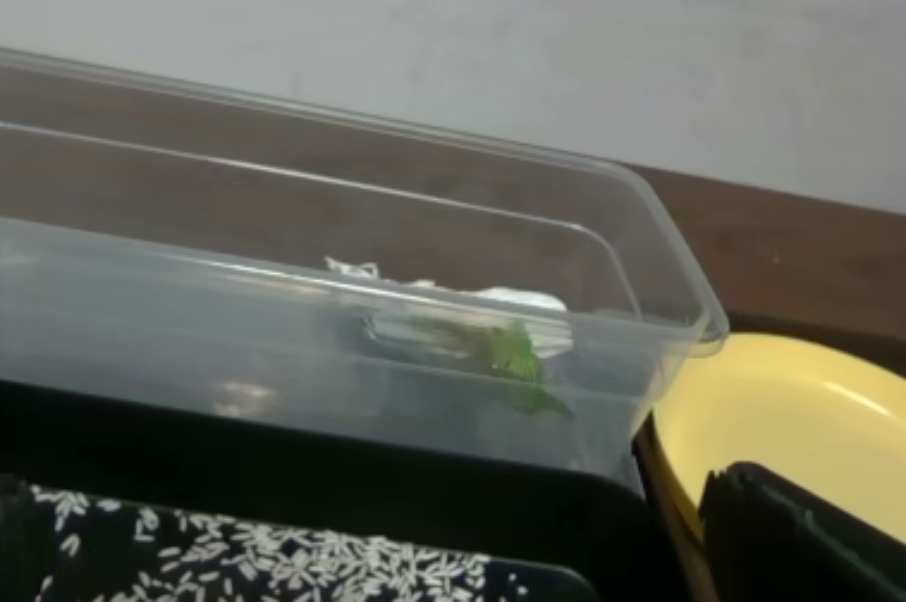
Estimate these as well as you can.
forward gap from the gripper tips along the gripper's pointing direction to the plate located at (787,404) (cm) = 23.7
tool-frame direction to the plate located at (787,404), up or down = down
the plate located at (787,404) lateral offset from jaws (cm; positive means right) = 20.9
